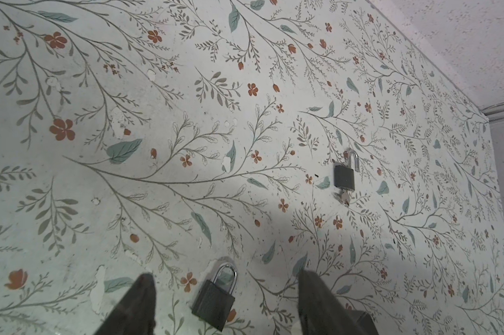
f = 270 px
Input: What side-to-side motion aligns the claw with the padlock @ (214, 302)?
Output: left 13 millimetres
Input: find the forward offset of the padlock @ (214, 302) from the fingertips along the gripper's axis
Output: 92 millimetres
Input: Determine the vertical component, in the gripper camera image, of the padlock @ (214, 302)'s offset from the gripper's pointing line.
Output: down 147 millimetres
